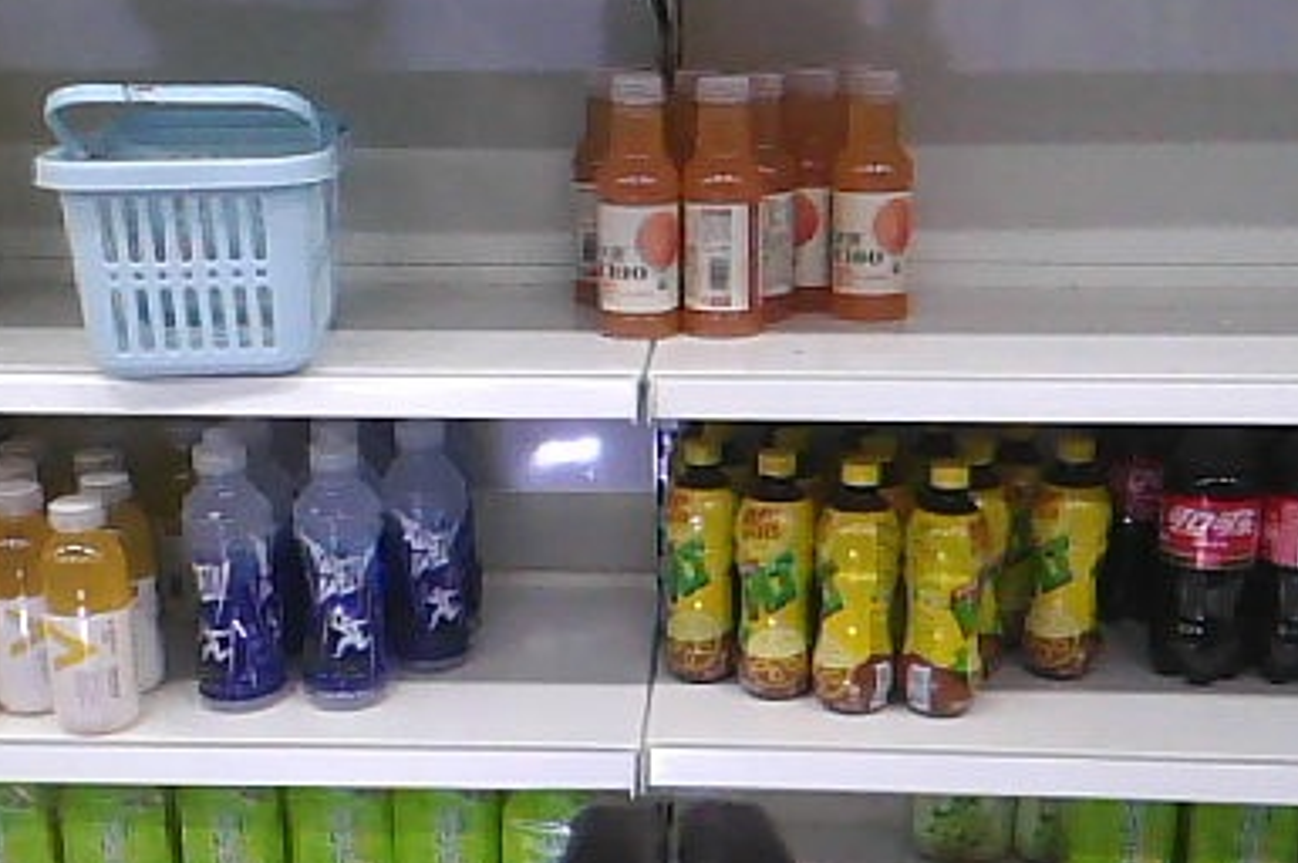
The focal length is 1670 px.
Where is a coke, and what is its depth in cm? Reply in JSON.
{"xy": [1212, 480], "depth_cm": 133.3}
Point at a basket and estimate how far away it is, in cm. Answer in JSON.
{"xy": [193, 190], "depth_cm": 111.6}
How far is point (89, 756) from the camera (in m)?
1.298
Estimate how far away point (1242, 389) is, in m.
1.159
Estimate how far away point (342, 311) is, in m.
1.381
